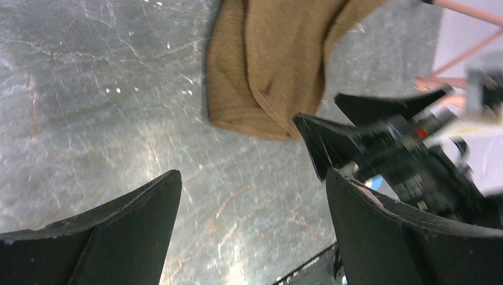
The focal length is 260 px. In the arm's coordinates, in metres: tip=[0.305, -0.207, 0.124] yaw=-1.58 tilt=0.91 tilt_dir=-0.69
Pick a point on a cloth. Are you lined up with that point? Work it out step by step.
Cloth: at (274, 37)
Spot straight below the gripper: (174, 142)
Gap right in the picture ≈ 0.096 m
Gap up in the picture ≈ 0.097 m
Picture right, in the arm's axes = (cos(yaw), sin(yaw)) = (cos(-1.58), sin(-1.58)) = (-0.009, -1.000)
Picture up, in the arm's axes = (-sin(yaw), cos(yaw)) = (1.000, -0.009)
Move = gap right * picture right + gap up * picture up = 0.096 * (-0.009, -1.000) + 0.097 * (1.000, -0.009) = (0.096, -0.097) m
New position = tip + move = (0.305, -0.207) + (0.096, -0.097) = (0.401, -0.304) m
Distance to move = sqrt(0.096^2 + (-0.097)^2) = 0.136 m
Lined up (within 0.02 m)? 0.136 >= 0.02, so no
